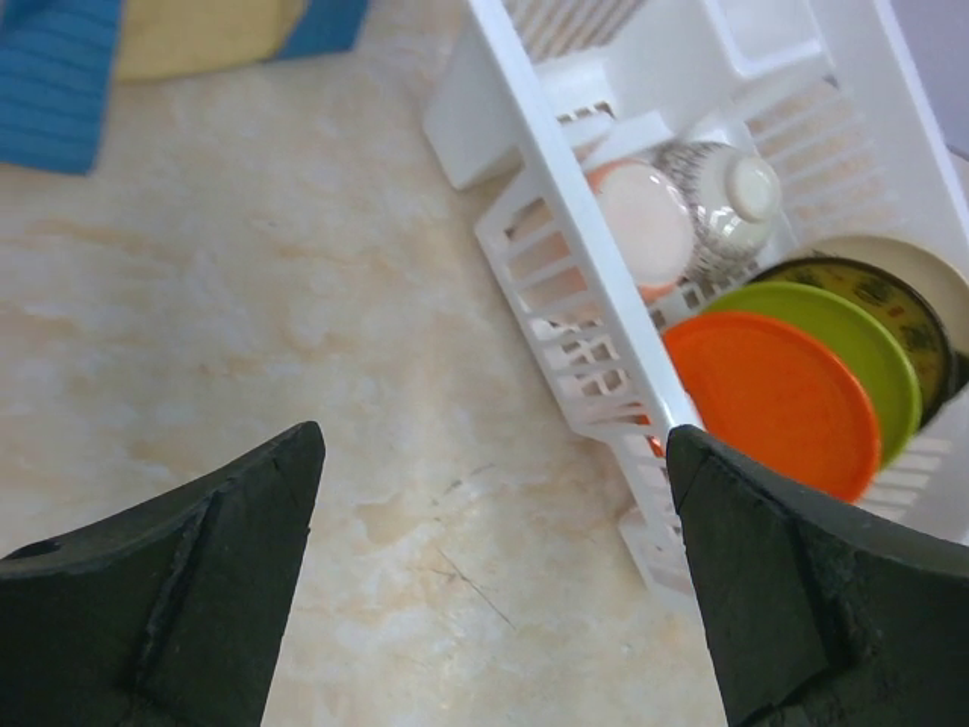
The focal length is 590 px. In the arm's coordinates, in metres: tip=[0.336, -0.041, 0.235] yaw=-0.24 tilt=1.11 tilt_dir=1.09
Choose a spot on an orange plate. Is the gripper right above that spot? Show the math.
Orange plate: at (772, 393)
Going straight down, the gripper lands at: (343, 461)
Offset right in the image ≈ 0.234 m
Offset up in the image ≈ 0.039 m
Image right, in the arm's axes = (cos(yaw), sin(yaw)) = (cos(-0.24), sin(-0.24)) = (0.971, -0.238)
Image up, in the arm's axes = (-sin(yaw), cos(yaw)) = (0.238, 0.971)
Move = offset right × image right + offset up × image up = 0.234 × (0.971, -0.238) + 0.039 × (0.238, 0.971) = (0.236, -0.018) m
Target = tip + move = (0.336, -0.041) + (0.236, -0.018) = (0.572, -0.059) m
Length of the move = √(0.236² + (-0.018)²) = 0.237 m
Lined up (within 0.02 m)? 0.237 ≥ 0.02, so no
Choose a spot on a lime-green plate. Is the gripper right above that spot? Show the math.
Lime-green plate: at (825, 317)
Going straight down, the gripper lands at: (343, 461)
Offset right in the image ≈ 0.263 m
Offset up in the image ≈ 0.084 m
Image right, in the arm's axes = (cos(yaw), sin(yaw)) = (cos(-0.24), sin(-0.24)) = (0.971, -0.238)
Image up, in the arm's axes = (-sin(yaw), cos(yaw)) = (0.238, 0.971)
Move = offset right × image right + offset up × image up = 0.263 × (0.971, -0.238) + 0.084 × (0.238, 0.971) = (0.275, 0.019) m
Target = tip + move = (0.336, -0.041) + (0.275, 0.019) = (0.611, -0.022) m
Length of the move = √(0.275² + 0.019²) = 0.276 m
Lined up (within 0.02 m)? 0.276 ≥ 0.02, so no
